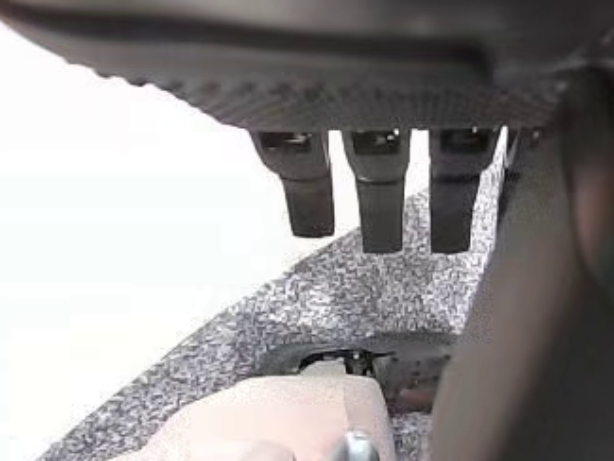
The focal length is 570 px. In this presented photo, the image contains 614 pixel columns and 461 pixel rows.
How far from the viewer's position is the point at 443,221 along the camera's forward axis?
18.7cm

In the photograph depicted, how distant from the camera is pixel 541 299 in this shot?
0.06 m

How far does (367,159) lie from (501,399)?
0.09 meters

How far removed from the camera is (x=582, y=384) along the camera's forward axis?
0.194 feet

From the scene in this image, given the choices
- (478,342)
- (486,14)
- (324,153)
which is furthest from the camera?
(324,153)

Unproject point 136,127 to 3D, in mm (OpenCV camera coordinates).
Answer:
(-137, -83, 511)

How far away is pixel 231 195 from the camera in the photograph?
1.635ft

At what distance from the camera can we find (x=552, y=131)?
63 mm

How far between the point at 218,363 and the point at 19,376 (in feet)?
0.50

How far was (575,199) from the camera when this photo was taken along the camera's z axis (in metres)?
0.06

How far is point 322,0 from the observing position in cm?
5.6

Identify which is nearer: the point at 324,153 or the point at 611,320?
the point at 611,320

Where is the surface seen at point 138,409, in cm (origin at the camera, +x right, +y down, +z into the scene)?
(-13.3, 14.6, 47.9)

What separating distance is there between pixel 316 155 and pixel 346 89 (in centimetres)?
6.7

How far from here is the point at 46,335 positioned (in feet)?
1.61

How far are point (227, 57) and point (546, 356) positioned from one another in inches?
1.92

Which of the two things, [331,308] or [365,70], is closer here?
[365,70]

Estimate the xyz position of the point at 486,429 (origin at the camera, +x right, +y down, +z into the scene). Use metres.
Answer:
(0.024, 0.026, 0.071)

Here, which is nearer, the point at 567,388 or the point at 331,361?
the point at 567,388

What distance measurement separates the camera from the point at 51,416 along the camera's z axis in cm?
48.0

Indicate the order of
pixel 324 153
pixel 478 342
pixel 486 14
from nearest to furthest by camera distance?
pixel 486 14 < pixel 478 342 < pixel 324 153

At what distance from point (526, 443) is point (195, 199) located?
1.484 feet

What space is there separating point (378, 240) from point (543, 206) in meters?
0.13
